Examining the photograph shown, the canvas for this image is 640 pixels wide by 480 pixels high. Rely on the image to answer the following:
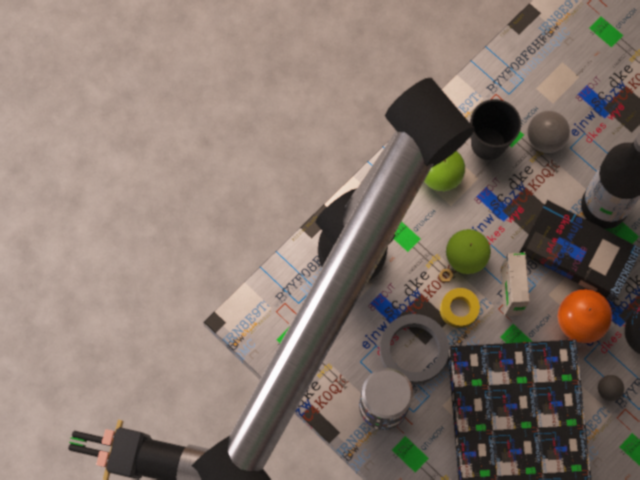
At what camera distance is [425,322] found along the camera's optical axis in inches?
91.27

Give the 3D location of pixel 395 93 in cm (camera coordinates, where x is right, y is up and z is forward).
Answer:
(16.7, 32.5, 337.5)

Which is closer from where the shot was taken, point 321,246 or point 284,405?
point 284,405

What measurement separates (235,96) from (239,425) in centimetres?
140.8

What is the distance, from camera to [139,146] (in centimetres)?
332.8

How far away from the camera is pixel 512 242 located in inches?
93.79

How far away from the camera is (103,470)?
312.6 centimetres

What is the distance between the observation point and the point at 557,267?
7.696 feet

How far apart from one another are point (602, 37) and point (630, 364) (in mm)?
543

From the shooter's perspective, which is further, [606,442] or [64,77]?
[64,77]

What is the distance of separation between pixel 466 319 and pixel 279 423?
1.312 feet

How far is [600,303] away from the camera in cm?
228.4

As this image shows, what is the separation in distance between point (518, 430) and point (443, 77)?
4.301ft

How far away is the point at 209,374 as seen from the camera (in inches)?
125.47

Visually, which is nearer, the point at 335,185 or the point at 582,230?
the point at 582,230

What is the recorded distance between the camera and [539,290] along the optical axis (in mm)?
2361

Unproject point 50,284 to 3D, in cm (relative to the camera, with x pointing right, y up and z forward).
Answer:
(-57.3, -9.5, 323.6)
